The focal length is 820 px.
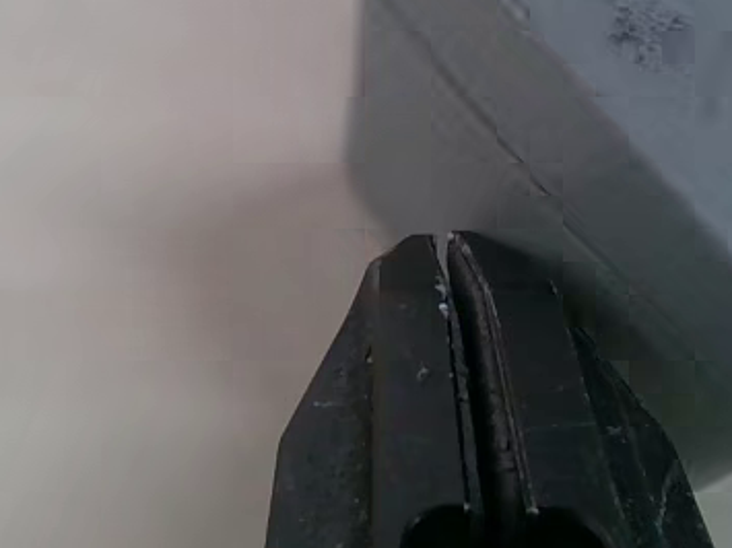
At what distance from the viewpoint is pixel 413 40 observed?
90 mm

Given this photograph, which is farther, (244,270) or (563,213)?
(244,270)

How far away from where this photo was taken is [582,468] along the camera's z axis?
6.2cm

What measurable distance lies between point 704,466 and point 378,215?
57mm

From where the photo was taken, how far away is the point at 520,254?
86 millimetres

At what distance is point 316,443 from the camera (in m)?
0.07

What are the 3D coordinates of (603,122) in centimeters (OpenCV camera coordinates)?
(2.1, -1.3, 7.1)

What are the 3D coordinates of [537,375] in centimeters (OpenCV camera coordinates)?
(1.5, 0.9, 7.0)

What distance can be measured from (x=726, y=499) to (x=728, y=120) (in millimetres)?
58

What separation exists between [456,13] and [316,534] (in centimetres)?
5.2

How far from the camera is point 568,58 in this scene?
7.3 centimetres

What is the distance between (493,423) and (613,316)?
1.9 centimetres

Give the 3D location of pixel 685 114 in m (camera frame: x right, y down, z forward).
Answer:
(0.029, -0.014, 0.071)

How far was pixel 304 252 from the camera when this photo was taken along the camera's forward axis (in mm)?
118

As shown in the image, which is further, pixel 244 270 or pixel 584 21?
pixel 244 270

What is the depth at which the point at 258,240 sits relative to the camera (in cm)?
11.8

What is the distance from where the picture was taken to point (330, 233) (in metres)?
0.12

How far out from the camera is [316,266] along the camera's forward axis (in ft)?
0.38

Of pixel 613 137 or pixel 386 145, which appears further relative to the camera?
pixel 386 145

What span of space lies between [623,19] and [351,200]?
0.184 ft
